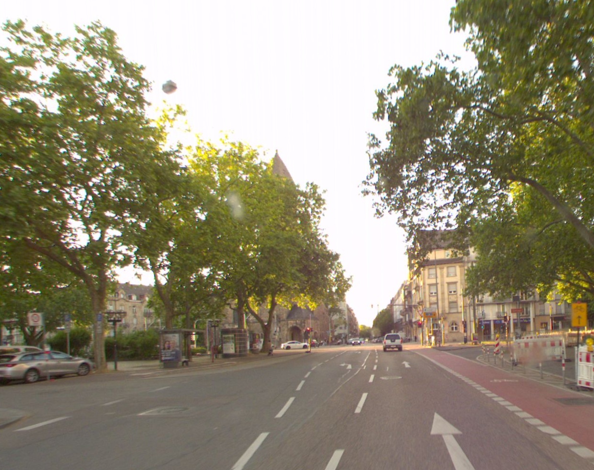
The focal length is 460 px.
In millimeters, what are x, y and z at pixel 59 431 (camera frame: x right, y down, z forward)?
(-4048, 3450, 8974)

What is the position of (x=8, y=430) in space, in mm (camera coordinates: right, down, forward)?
(-5068, 3569, 9517)

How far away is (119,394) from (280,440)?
9880mm

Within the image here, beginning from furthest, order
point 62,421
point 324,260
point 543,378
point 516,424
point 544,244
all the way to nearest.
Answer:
point 324,260 → point 544,244 → point 543,378 → point 62,421 → point 516,424

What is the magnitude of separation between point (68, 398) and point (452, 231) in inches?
734

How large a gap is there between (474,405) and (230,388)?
27.1 feet

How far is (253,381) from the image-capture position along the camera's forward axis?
53.2 feet

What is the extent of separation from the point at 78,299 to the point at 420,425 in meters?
80.9

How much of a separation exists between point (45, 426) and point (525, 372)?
46.4 ft

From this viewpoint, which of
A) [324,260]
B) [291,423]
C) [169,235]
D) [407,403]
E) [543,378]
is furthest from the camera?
[324,260]

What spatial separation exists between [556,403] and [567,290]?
36756mm

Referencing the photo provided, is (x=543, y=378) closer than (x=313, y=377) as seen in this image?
Yes

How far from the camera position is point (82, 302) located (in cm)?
8277

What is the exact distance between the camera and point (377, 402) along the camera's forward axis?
380 inches

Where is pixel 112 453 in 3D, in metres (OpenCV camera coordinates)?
(-2.46, 2.97, 6.78)

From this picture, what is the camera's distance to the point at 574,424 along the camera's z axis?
624 centimetres

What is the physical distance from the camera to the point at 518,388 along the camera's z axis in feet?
35.7

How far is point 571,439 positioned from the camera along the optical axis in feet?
17.6

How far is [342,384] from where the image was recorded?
44.6 ft

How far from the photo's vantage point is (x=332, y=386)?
13317 millimetres

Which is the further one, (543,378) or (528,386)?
(543,378)

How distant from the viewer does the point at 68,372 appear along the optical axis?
26.1m

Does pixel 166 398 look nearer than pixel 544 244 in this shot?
Yes
